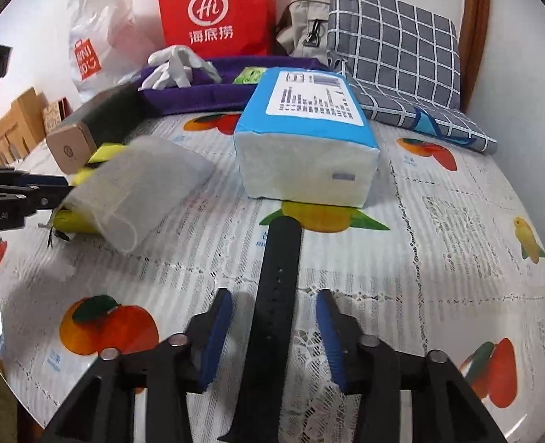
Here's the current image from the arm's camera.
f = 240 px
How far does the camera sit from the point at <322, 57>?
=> 14.3in.
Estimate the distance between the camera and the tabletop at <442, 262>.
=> 5.3in.
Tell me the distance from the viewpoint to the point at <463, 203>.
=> 6.8in.
